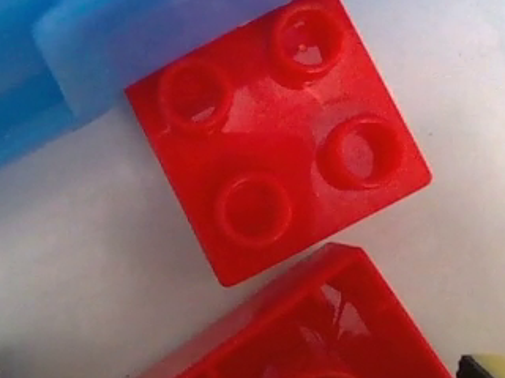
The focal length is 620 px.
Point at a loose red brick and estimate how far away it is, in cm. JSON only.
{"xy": [278, 137], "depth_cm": 7.8}
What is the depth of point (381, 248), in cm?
9.7
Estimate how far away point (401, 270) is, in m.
0.097
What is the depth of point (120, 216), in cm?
9.6
